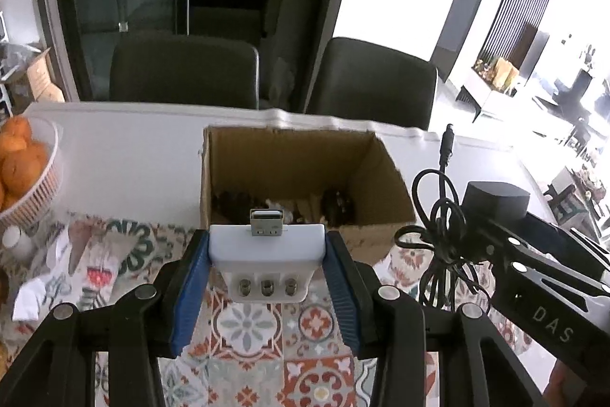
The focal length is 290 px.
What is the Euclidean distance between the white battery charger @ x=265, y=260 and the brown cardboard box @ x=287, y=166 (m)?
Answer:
0.316 metres
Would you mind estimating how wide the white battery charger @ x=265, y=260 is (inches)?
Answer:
1.7 inches
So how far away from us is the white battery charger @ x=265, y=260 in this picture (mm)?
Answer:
Around 104 millimetres.
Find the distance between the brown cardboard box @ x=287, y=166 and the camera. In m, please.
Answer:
0.417 metres or so.
